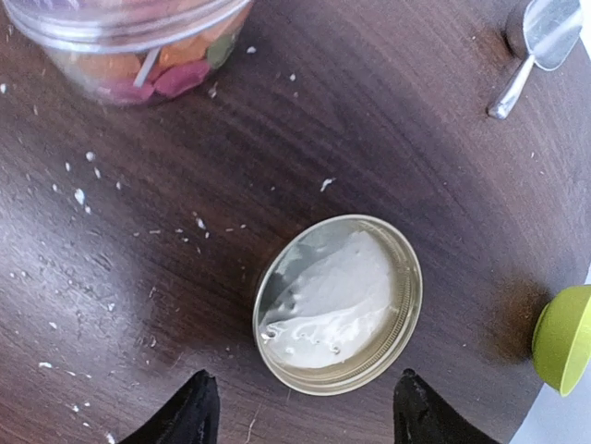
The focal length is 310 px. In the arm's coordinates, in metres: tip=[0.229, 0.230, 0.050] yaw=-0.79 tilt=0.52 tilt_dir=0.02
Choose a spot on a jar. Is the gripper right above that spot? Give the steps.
Jar: at (157, 59)
Going straight down, the gripper lands at: (270, 340)
Error right in the picture ≈ -0.043 m
Error up in the picture ≈ 0.103 m
Picture right, in the arm's axes = (cos(yaw), sin(yaw)) = (cos(-0.79), sin(-0.79)) = (0.704, -0.710)
Picture up, in the arm's axes = (-sin(yaw), cos(yaw)) = (0.710, 0.704)
Move = error right × picture right + error up × picture up = -0.043 × (0.704, -0.710) + 0.103 × (0.710, 0.704) = (0.043, 0.103) m
Target = tip + move = (0.229, 0.230) + (0.043, 0.103) = (0.272, 0.333) m
Length of the move = √(0.043² + 0.103²) = 0.112 m
Lined up (within 0.02 m)? 0.112 ≥ 0.02, so no
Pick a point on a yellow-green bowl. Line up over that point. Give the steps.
Yellow-green bowl: at (560, 344)
Going straight down, the gripper lands at: (270, 340)
Error right in the picture ≈ 0.235 m
Error up in the picture ≈ -0.058 m
Picture right, in the arm's axes = (cos(yaw), sin(yaw)) = (cos(-0.79), sin(-0.79)) = (0.704, -0.710)
Picture up, in the arm's axes = (-sin(yaw), cos(yaw)) = (0.710, 0.704)
Move = error right × picture right + error up × picture up = 0.235 × (0.704, -0.710) + (-0.058) × (0.710, 0.704) = (0.124, -0.208) m
Target = tip + move = (0.229, 0.230) + (0.124, -0.208) = (0.353, 0.022) m
Length of the move = √(0.124² + (-0.208)²) = 0.242 m
Already lined up (within 0.02 m)? 0.242 ≥ 0.02, so no
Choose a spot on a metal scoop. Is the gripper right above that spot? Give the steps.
Metal scoop: at (542, 27)
Going straight down, the gripper lands at: (270, 340)
Error right in the picture ≈ 0.201 m
Error up in the picture ≈ 0.195 m
Picture right, in the arm's axes = (cos(yaw), sin(yaw)) = (cos(-0.79), sin(-0.79)) = (0.704, -0.710)
Picture up, in the arm's axes = (-sin(yaw), cos(yaw)) = (0.710, 0.704)
Move = error right × picture right + error up × picture up = 0.201 × (0.704, -0.710) + 0.195 × (0.710, 0.704) = (0.280, -0.005) m
Target = tip + move = (0.229, 0.230) + (0.280, -0.005) = (0.509, 0.225) m
Length of the move = √(0.280² + (-0.005)²) = 0.280 m
Lined up (within 0.02 m)? 0.280 ≥ 0.02, so no
